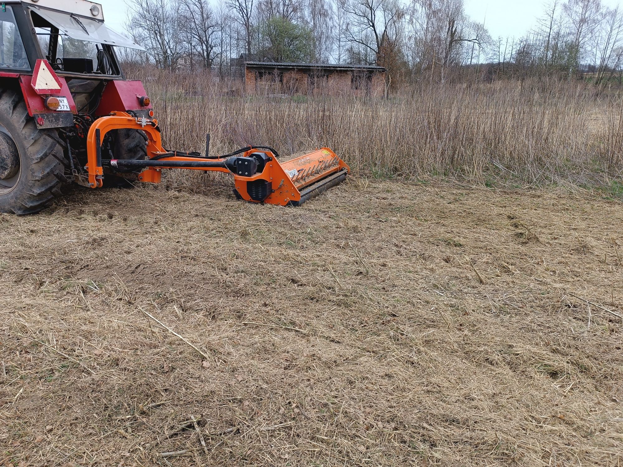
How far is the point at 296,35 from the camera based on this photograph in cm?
2783

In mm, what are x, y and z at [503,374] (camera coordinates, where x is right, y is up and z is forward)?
(889, -655, 2090)

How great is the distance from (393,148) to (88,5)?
4.13 m

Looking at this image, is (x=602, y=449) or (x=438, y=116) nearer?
(x=602, y=449)

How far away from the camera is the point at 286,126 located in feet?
22.9

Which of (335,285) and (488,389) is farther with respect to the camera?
(335,285)

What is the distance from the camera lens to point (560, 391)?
6.53 feet

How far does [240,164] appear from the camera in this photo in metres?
4.54

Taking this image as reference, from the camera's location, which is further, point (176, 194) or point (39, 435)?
point (176, 194)

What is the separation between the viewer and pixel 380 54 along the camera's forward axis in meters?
9.47

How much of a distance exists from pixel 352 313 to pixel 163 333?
3.41 feet

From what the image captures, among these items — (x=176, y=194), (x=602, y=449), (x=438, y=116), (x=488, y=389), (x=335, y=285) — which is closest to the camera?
(x=602, y=449)

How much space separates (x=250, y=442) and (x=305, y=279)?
1.42 m

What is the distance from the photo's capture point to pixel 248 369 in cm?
208

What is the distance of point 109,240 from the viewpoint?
3.66m

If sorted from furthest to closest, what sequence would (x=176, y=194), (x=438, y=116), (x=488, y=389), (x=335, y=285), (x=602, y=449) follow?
1. (x=438, y=116)
2. (x=176, y=194)
3. (x=335, y=285)
4. (x=488, y=389)
5. (x=602, y=449)

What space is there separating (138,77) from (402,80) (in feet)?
14.8

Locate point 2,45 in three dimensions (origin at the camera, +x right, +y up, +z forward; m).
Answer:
(-2.89, 1.76, 4.22)

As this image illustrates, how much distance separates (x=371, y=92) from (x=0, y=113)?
4813mm

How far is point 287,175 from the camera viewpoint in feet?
15.4

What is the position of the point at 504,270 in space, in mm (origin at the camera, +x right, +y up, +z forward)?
(1394, -264, 3256)

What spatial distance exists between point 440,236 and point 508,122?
336cm

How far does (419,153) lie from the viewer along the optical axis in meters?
6.48
